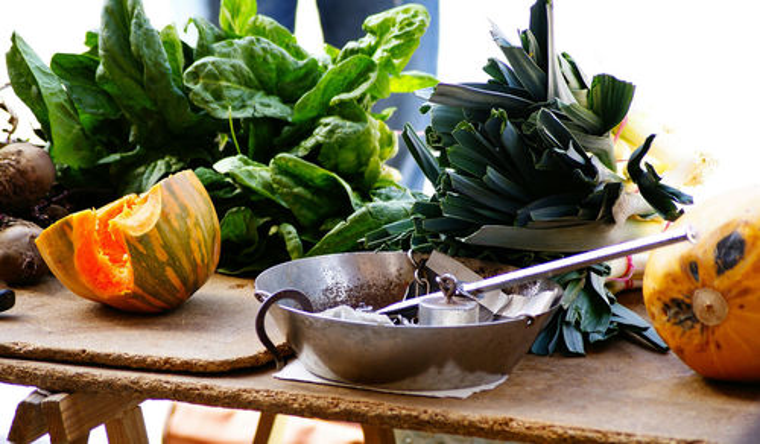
Looking at this photo, what's the depth of the white cloth napkin?

1.35 m

How much farther than the metal pan at pixel (x=389, y=341) is the halved pumpkin at pixel (x=139, y=247) from the camera?

0.29 m

i need the depth for the pan handle

1.30 m

